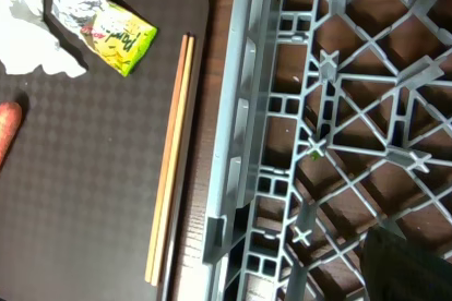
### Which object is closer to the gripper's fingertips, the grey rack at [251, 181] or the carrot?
the grey rack

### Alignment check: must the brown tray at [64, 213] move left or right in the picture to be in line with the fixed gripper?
right

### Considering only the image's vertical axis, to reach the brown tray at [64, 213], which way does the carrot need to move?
down

